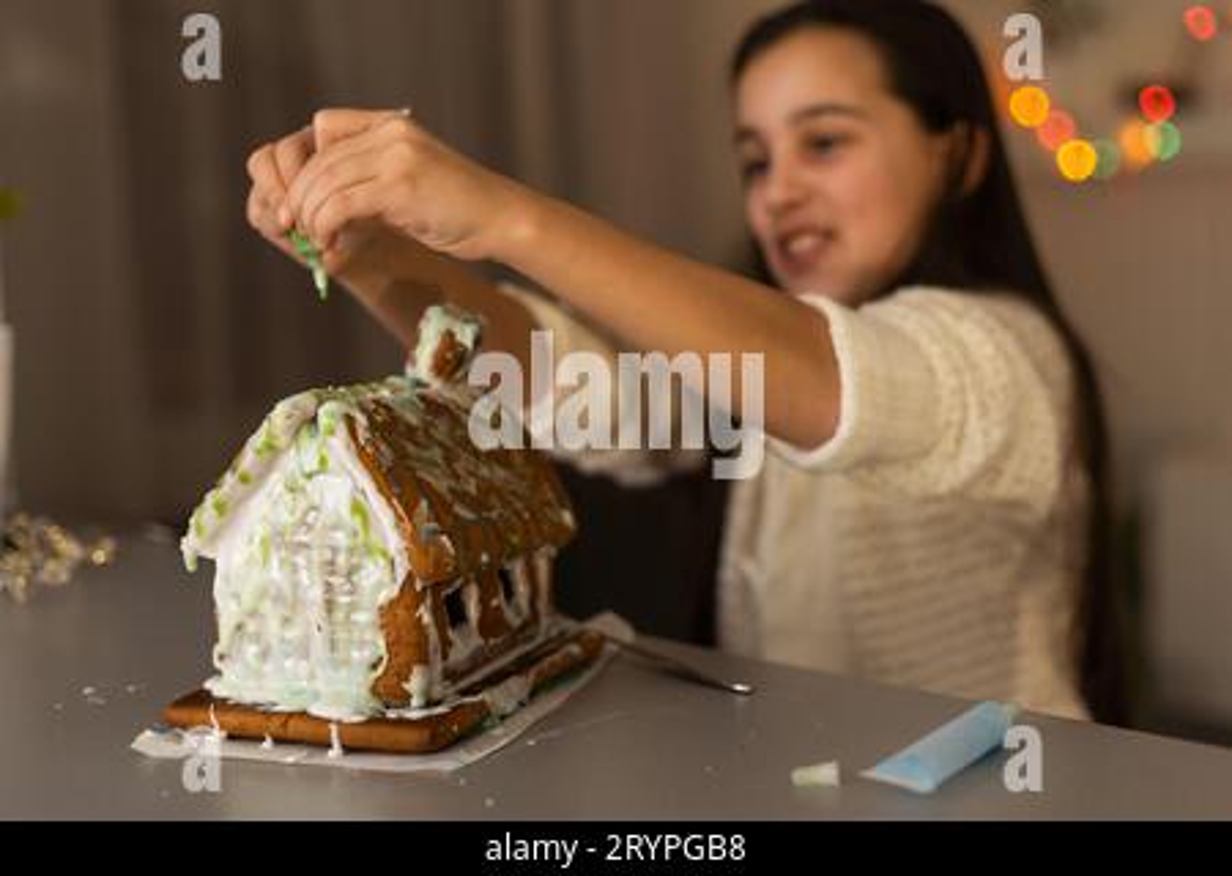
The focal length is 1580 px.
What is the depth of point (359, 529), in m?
0.764
